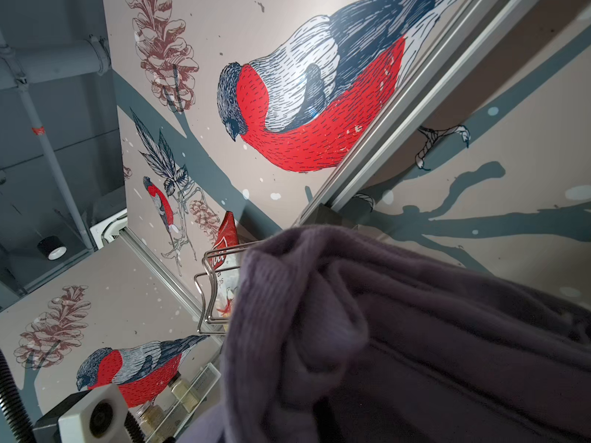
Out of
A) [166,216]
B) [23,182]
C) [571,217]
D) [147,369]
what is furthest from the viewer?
[23,182]

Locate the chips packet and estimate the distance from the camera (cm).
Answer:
(225, 238), 49.2 cm

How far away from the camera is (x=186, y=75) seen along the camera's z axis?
0.418m

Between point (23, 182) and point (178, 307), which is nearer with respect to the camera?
point (178, 307)

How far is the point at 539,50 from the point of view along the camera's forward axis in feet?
0.713

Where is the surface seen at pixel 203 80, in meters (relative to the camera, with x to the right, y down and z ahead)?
(-0.155, -0.221, 0.405)

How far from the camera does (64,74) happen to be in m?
1.418

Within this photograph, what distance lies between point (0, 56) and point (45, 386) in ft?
5.161

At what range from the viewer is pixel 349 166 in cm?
27.3

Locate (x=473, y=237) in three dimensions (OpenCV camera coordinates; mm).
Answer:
(217, 19, 324)

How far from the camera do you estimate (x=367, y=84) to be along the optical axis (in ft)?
0.947

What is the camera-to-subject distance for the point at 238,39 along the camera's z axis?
1.106 feet

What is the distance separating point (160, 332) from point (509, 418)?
991 mm

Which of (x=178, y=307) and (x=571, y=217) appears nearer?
(x=571, y=217)

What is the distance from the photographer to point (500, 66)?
233 millimetres

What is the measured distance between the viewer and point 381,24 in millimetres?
254

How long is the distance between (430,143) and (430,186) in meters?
0.052

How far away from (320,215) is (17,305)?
1030 millimetres
